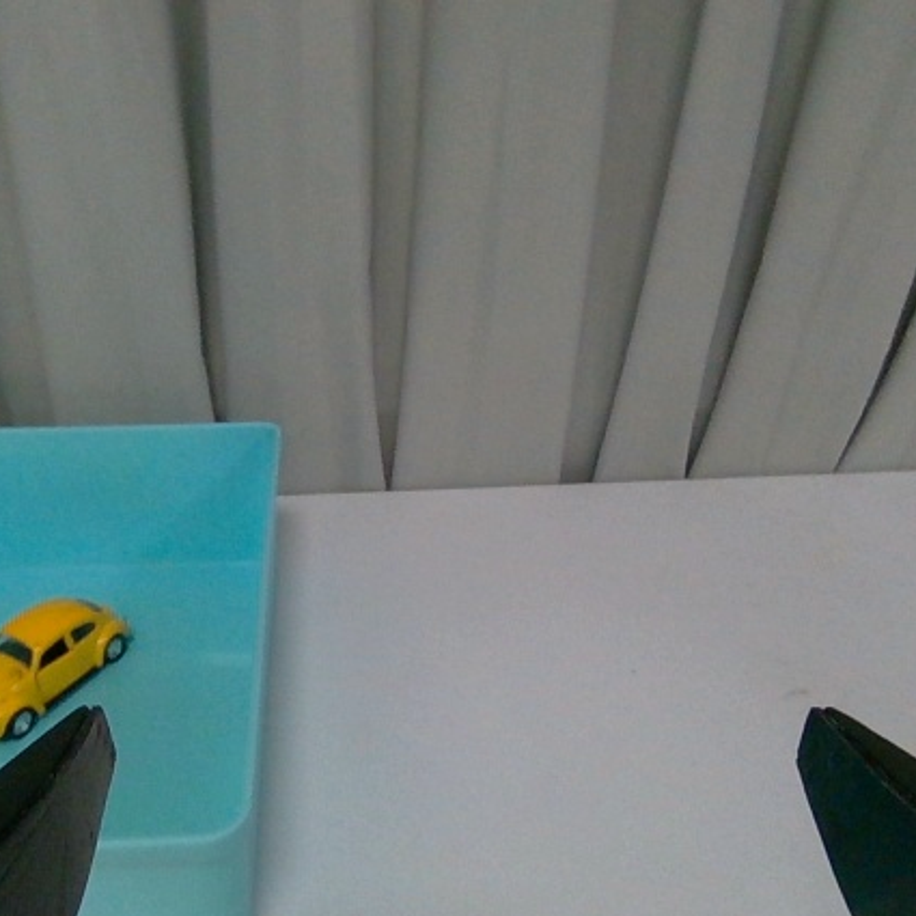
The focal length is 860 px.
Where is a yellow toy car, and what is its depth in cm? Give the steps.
Pixel: (59, 641)
Edges: (4, 628), (59, 697)
Size in pixels = √((59 − 4)² + (697 − 628)²) = 88 px
Actual size ≈ 4.6 cm
Distance = focal length × actual size ÷ size in pixels = 860 × 4.6 ÷ 88 = 45.0 cm
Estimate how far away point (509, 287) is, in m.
0.581
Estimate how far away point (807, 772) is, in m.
0.101
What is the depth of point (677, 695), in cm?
47.8
